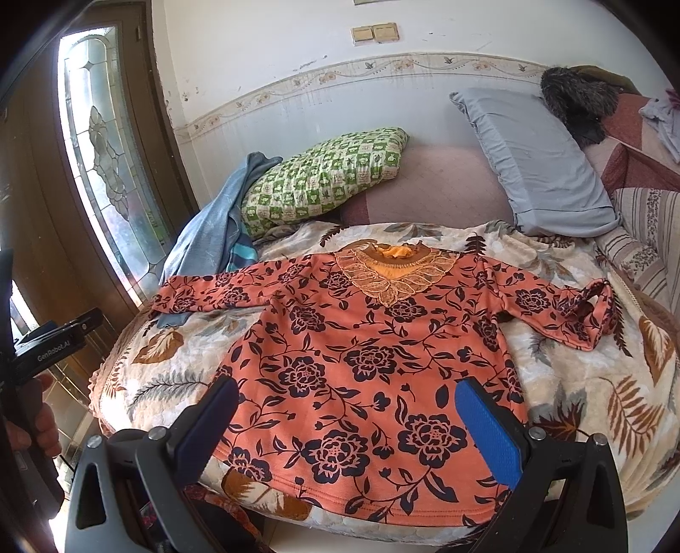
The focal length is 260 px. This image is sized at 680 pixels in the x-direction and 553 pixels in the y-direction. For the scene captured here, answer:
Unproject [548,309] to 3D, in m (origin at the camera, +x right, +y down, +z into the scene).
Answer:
(0.383, 0.020, 0.381)

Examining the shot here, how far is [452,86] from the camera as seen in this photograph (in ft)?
2.177

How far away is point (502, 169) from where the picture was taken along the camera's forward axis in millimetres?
556

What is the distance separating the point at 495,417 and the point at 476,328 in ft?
1.129

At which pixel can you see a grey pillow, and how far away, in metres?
(540, 162), 0.484 metres

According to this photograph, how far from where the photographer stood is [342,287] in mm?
542

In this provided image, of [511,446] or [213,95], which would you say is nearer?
[511,446]

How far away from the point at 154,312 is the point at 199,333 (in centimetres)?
22.4

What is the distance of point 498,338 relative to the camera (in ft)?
1.122

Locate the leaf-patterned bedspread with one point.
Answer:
[595,383]

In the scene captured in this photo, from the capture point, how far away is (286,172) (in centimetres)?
73.3

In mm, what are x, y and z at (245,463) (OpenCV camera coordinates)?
(-128, 212, 271)

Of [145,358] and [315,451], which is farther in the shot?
[145,358]

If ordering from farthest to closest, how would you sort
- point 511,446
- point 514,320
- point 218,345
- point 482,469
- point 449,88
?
point 449,88, point 218,345, point 514,320, point 482,469, point 511,446

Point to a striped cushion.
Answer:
[646,238]

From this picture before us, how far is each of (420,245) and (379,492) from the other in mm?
518

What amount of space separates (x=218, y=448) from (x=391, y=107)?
1.121m

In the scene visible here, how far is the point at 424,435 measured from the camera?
270 millimetres

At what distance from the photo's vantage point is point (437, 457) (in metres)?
0.245

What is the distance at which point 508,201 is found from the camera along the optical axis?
60.8 centimetres
